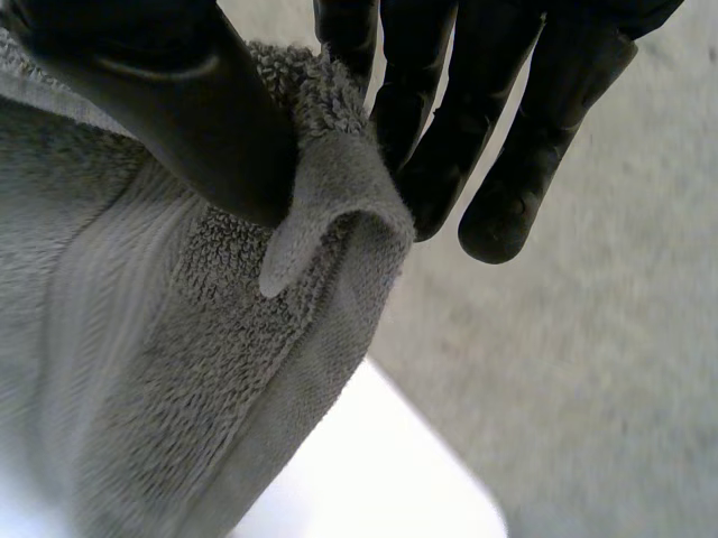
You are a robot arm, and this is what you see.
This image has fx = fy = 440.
**Question:** I want to know how far pixel 605,124 is from the camera.
**Answer:** 554 millimeters

**Question:** what depth is pixel 650,414 at
**Answer:** 557 millimeters

**Question:** Let me know the depth of pixel 594,164.
**Answer:** 562 millimeters

**Question:** how much deeper in the frame is pixel 544,224 than pixel 323,479
**Answer:** 110 millimeters

